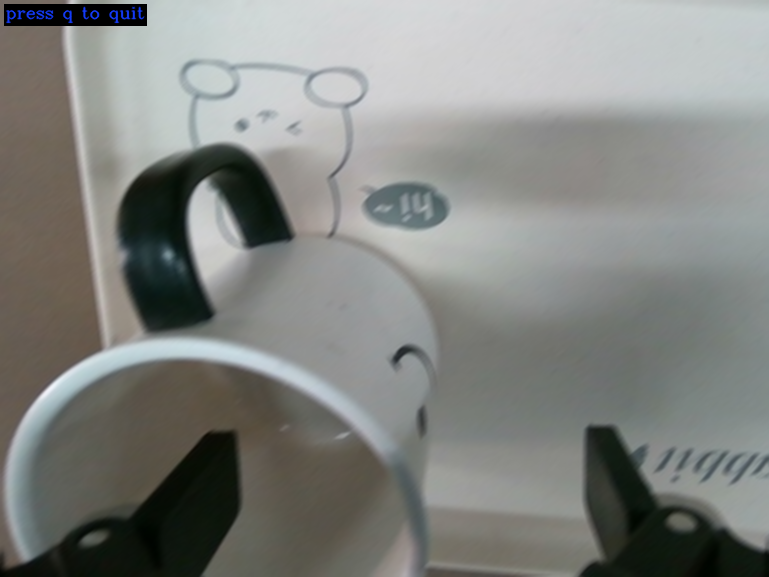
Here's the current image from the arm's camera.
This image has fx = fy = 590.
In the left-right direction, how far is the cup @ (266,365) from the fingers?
2.8 centimetres left

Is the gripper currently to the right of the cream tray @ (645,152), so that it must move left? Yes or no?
no

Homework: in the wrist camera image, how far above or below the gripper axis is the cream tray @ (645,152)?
8.1 centimetres up

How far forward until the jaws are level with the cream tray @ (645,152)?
3.2 centimetres

